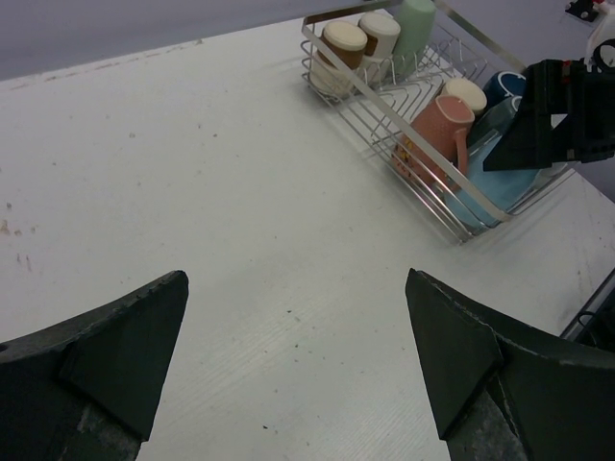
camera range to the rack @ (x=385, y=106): 480 mm
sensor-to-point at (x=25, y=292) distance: 367 mm
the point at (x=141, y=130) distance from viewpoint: 503 mm
